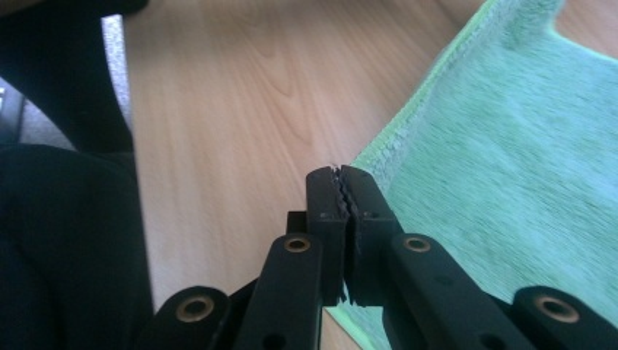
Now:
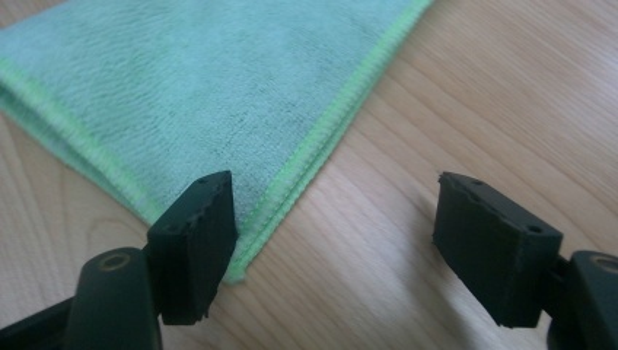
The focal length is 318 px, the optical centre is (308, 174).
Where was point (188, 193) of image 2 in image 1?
on the gripper
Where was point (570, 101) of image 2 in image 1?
out of view
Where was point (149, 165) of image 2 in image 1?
out of view
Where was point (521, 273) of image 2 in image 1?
on the gripper
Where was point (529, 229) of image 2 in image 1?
on the gripper
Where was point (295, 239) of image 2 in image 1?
out of view
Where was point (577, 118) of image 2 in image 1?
out of view
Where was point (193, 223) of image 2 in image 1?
on the gripper
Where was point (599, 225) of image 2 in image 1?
out of view
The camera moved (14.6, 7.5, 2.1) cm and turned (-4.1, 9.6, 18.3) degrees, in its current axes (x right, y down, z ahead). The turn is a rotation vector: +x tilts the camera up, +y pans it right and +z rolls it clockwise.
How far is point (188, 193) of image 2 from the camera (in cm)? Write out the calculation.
In image 1: it moves with the camera, so can't triangulate
Depth by eye ≈ 7.9 cm
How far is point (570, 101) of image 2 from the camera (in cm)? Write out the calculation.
In image 1: out of view, so can't triangulate
Depth by eye ≈ 12.6 cm
